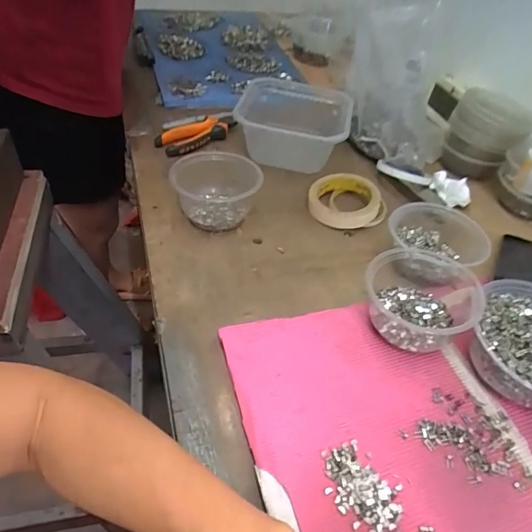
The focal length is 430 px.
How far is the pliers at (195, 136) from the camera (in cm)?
71.2
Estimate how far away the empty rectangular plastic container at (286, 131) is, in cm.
68.9
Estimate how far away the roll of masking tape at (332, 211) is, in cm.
61.7
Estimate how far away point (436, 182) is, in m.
0.65
